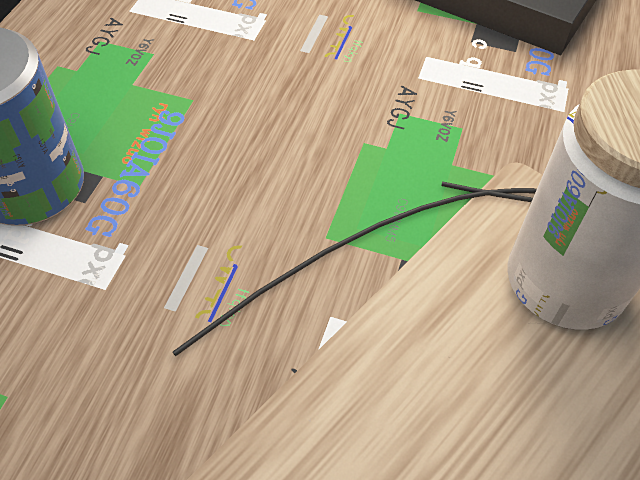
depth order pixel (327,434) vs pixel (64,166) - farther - pixel (64,166)
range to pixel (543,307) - 41.8 cm
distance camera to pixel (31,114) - 40.8 cm
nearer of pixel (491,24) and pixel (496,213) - pixel (496,213)
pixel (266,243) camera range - 46.4 cm
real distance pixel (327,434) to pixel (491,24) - 37.9 cm
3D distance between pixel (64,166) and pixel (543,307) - 31.4 cm
